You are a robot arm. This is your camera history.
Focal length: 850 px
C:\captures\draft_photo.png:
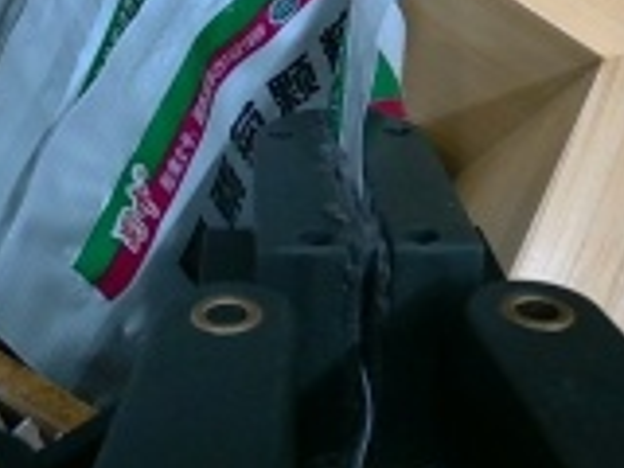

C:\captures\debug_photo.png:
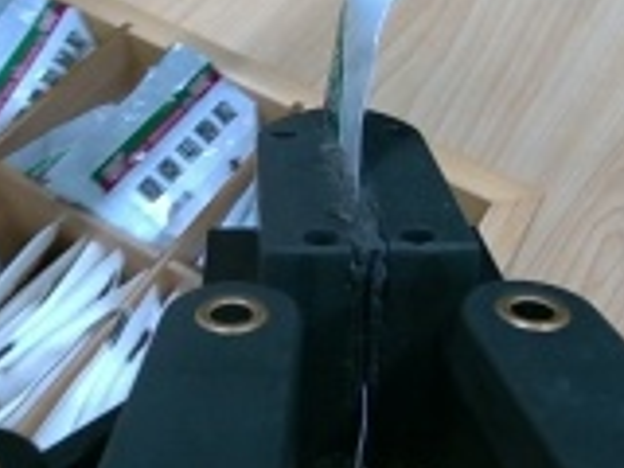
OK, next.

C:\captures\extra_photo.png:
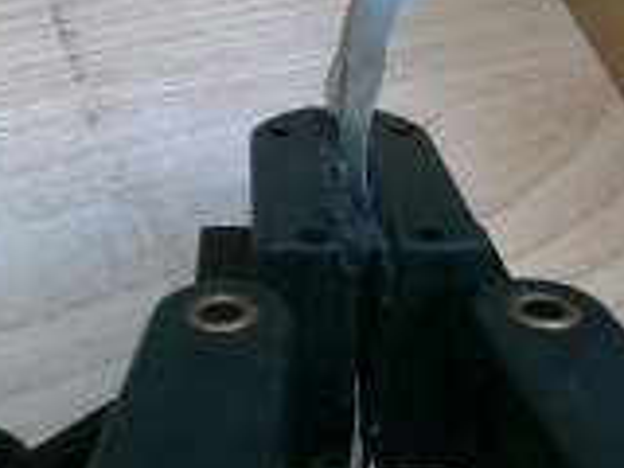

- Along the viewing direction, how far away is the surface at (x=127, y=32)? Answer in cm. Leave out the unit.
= 17.8
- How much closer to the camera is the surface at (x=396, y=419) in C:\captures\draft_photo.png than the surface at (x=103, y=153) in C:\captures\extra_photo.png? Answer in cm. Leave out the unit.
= 9.7
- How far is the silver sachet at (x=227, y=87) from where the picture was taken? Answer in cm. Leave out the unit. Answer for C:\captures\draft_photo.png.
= 9.8
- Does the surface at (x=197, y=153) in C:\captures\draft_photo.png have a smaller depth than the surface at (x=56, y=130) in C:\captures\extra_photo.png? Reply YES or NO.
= YES
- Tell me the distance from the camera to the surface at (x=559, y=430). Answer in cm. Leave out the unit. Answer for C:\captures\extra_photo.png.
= 6.3
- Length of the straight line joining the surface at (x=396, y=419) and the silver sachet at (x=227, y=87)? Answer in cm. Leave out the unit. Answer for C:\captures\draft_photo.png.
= 4.7
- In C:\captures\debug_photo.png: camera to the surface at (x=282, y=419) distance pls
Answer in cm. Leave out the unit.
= 6.4
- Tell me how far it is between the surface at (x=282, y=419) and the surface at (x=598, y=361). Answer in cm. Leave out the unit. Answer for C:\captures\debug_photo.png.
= 2.7
